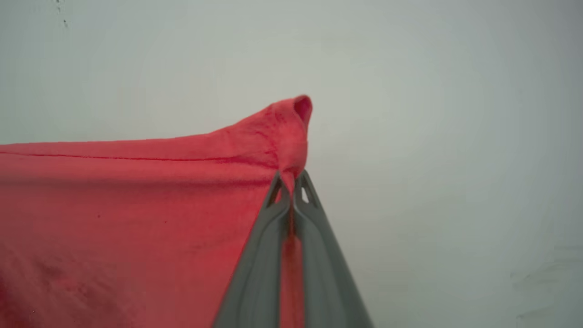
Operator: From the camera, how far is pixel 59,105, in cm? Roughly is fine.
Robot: roughly 33 centimetres
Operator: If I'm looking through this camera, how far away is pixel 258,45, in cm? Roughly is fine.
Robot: roughly 26 centimetres
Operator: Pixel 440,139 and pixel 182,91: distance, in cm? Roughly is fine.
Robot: roughly 33 centimetres
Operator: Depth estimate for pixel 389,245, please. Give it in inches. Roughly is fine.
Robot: roughly 13 inches
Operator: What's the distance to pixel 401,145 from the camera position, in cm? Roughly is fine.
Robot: roughly 27 centimetres
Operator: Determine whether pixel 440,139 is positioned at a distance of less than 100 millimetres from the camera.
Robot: nope
